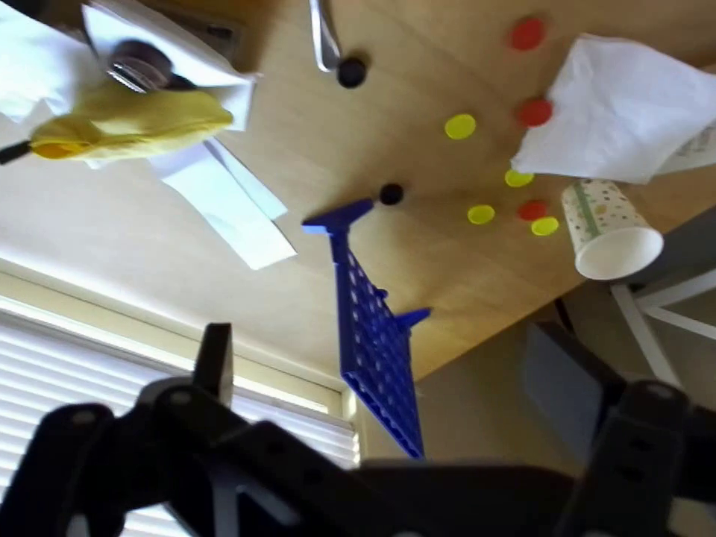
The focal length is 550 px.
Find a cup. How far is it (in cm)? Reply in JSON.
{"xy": [608, 223], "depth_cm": 61.2}
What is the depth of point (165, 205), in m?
0.73
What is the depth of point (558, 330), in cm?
14.6
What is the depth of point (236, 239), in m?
0.78
